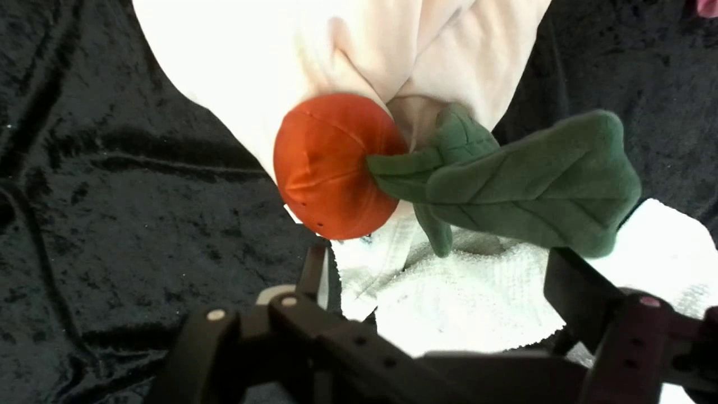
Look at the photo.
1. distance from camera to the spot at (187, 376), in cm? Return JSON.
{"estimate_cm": 8.6}
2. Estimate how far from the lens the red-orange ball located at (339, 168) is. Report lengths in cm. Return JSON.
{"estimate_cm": 21.8}
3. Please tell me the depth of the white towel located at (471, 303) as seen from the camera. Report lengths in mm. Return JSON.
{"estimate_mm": 297}
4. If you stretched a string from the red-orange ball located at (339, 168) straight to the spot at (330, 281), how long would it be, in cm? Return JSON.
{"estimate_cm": 15.5}
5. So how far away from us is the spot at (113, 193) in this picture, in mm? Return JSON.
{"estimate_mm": 320}
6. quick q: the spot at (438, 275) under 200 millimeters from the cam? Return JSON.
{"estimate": false}
